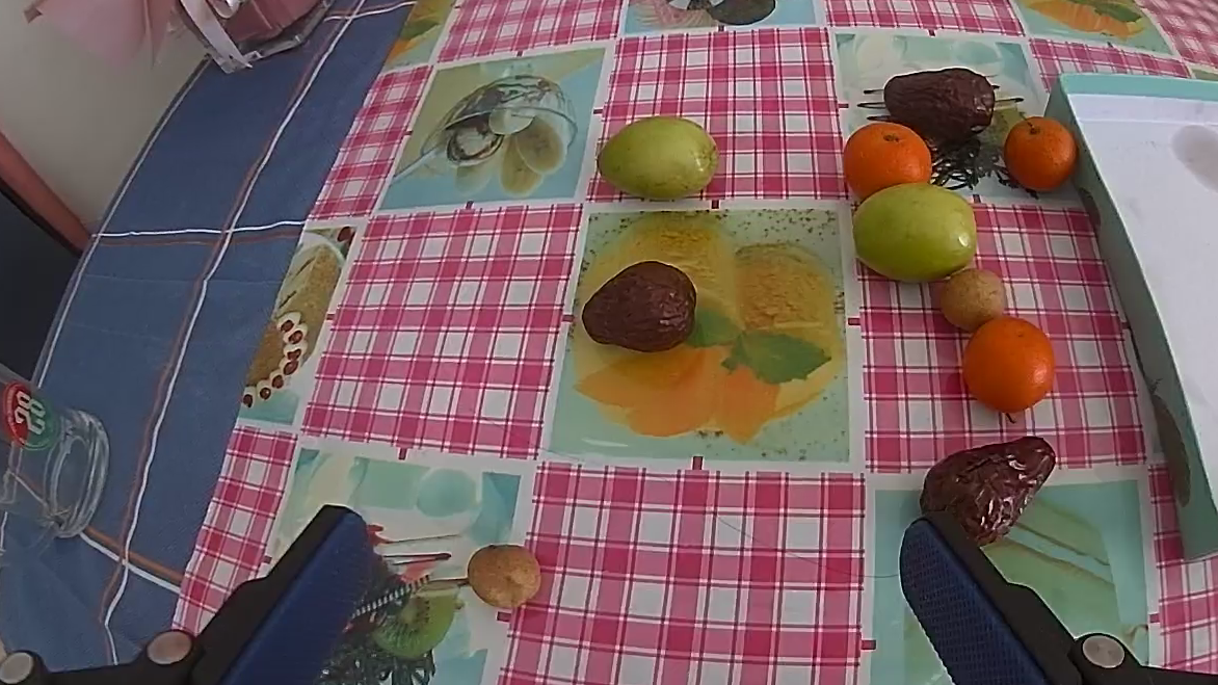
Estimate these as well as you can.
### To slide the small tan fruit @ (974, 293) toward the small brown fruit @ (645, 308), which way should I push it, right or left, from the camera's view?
Left.

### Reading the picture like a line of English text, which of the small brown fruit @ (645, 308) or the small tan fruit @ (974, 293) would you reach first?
The small brown fruit.

